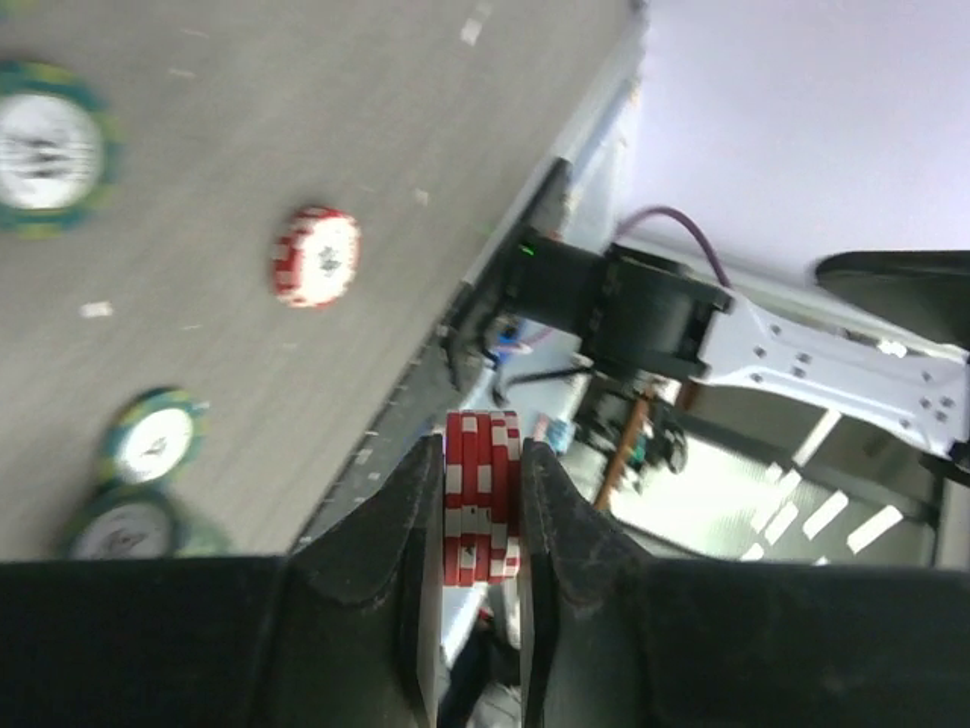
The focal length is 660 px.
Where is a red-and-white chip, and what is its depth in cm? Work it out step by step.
Pixel: (316, 249)
Endpoints: (316, 207), (316, 307)
Span in the image = 307 - 207 = 100 px
Physical span ~ 4.0 cm
Distance from the camera = focal length * physical span / span in the image = 660 * 4.0 / 100 = 26.4 cm
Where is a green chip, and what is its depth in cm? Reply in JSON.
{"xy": [31, 150], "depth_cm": 14.9}
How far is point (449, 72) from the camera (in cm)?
31.8
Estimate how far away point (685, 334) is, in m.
0.431
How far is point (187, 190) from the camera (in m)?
0.197
